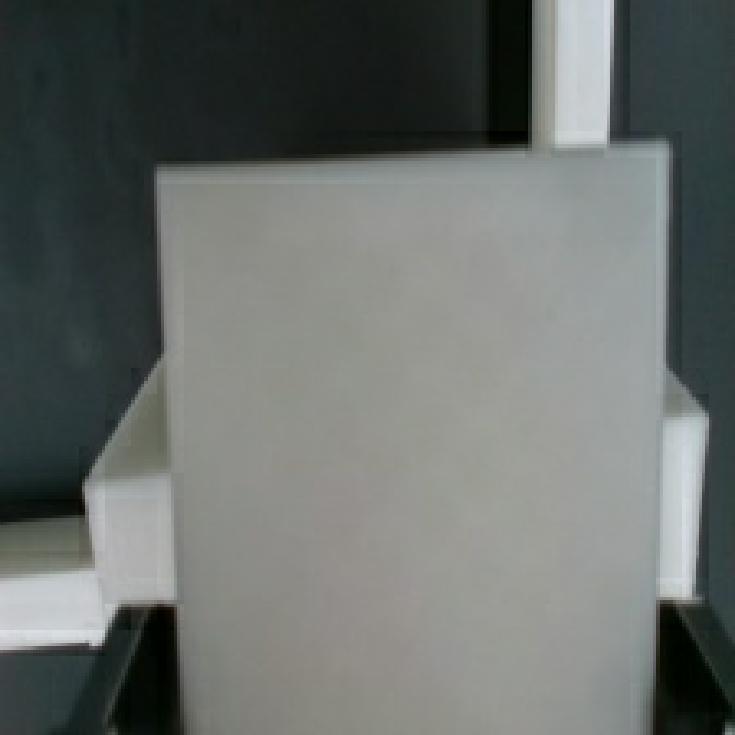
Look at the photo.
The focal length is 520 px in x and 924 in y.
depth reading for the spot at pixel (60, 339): 9.2 in
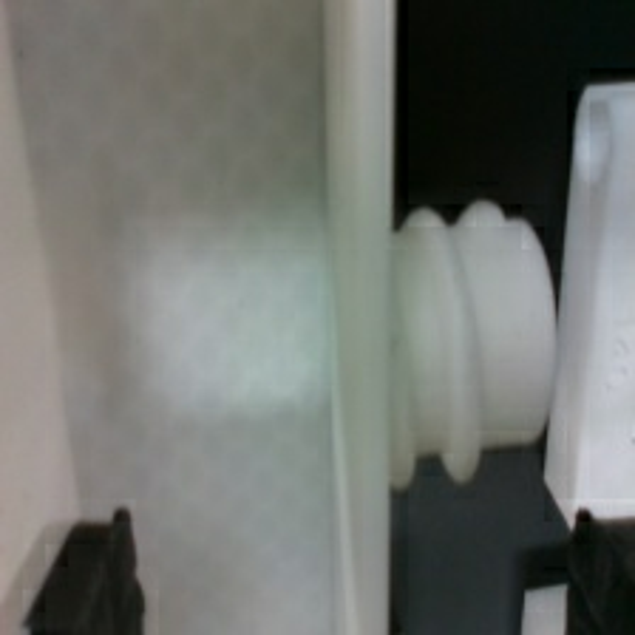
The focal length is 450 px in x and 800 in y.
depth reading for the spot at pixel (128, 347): 3.9 in
